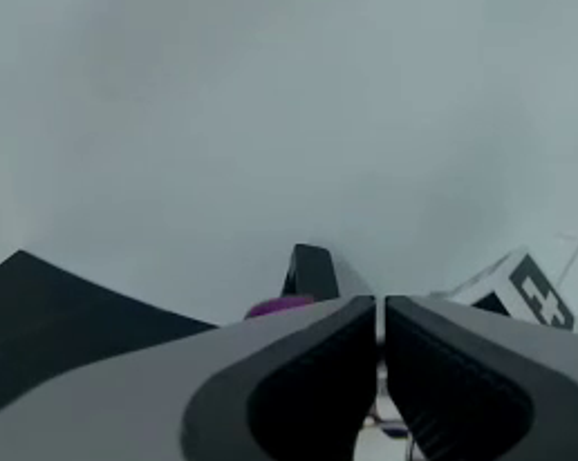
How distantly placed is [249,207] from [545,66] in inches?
16.11

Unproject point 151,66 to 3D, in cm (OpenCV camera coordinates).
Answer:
(-16.2, -17.3, 34.9)

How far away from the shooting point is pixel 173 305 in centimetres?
51.1

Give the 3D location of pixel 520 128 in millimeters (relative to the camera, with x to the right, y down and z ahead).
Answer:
(285, -116, 340)

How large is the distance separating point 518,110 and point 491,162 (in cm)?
7.5

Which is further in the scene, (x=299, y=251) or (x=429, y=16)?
(x=299, y=251)

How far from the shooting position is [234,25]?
1.046 feet

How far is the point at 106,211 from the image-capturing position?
1.461ft

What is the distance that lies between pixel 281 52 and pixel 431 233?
292 mm

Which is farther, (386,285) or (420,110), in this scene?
(386,285)

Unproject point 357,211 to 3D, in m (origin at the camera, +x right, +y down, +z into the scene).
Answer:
(0.082, -0.022, 0.410)

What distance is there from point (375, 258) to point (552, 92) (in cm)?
32.0

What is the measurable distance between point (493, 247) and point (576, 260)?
175 mm

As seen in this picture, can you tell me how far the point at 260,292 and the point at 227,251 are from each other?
0.074m

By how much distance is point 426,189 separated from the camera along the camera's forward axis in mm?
389

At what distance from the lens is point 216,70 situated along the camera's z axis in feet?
1.129

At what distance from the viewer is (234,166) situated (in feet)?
1.299

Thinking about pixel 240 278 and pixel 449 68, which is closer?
pixel 449 68

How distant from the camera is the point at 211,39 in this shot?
0.328 m

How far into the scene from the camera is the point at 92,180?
426 millimetres

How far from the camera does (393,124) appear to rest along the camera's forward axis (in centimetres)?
35.4
